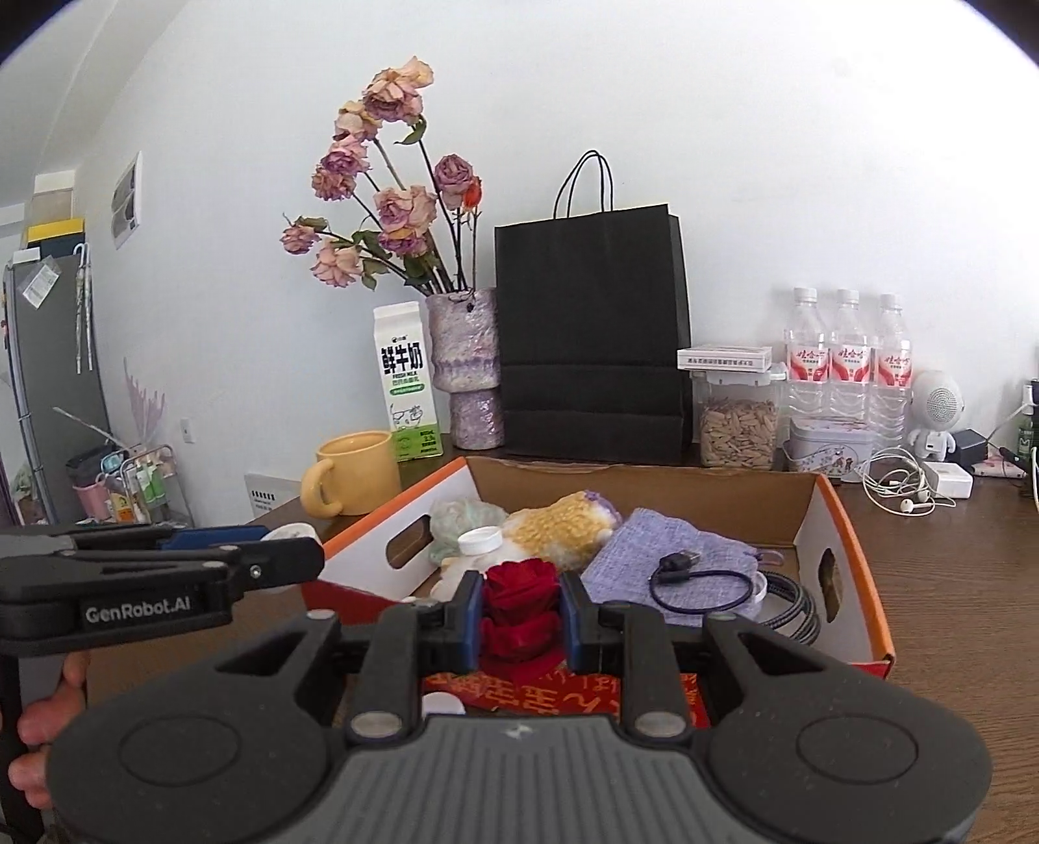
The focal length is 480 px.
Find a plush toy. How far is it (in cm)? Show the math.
Location: (564, 534)
Opposite edges: (441, 575), (620, 517)
Apparent size = √((620 - 441)² + (575 - 517)²) = 188 px
Actual size ≈ 12.4 cm
Depth = focal length · actual size / apparent size = 480 · 12.4 / 188 = 31.7 cm
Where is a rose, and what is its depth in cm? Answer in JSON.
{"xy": [337, 268], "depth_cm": 60.0}
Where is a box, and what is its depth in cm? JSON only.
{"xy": [376, 563], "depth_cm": 33.5}
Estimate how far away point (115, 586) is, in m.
0.09
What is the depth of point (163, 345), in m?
1.35
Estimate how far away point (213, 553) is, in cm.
12.4
